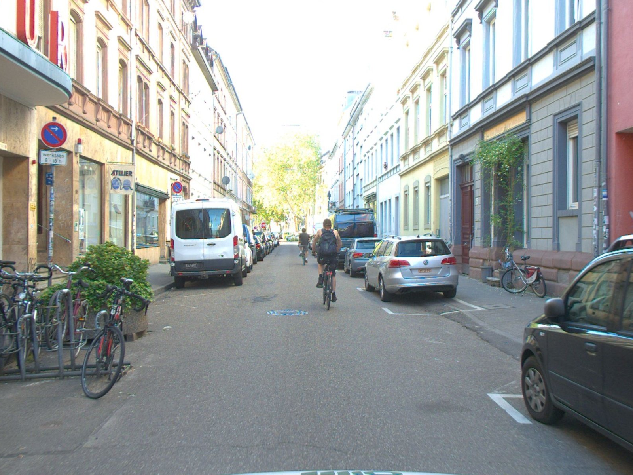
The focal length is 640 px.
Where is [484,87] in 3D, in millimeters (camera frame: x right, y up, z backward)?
(5219, 4431, -19749)

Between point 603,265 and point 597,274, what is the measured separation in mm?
75

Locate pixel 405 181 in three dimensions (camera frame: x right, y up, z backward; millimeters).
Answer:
(4687, 2811, -33528)

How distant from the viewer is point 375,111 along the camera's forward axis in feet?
148

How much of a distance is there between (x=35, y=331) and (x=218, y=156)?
45768mm

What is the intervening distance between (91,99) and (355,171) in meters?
41.9

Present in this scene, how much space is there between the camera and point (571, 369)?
4837 mm

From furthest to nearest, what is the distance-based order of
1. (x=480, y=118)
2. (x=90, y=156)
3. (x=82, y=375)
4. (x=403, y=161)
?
(x=403, y=161), (x=480, y=118), (x=90, y=156), (x=82, y=375)

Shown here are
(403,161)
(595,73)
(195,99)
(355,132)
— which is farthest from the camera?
(355,132)

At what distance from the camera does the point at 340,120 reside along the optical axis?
7333cm

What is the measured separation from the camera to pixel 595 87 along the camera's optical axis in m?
12.5

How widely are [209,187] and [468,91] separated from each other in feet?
89.1

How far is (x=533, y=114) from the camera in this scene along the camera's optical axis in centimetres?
1566

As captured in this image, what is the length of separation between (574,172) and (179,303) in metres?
9.34

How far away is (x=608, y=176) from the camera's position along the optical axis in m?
11.8

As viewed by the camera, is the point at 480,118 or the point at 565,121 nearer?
the point at 565,121

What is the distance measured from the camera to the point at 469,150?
69.7ft

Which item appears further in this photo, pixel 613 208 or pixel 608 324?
pixel 613 208

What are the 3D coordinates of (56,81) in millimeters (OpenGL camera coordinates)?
(-5051, 2881, -12396)

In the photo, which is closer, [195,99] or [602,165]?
[602,165]

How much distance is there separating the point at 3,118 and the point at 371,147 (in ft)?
116

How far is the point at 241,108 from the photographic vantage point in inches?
2694

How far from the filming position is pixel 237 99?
6419cm
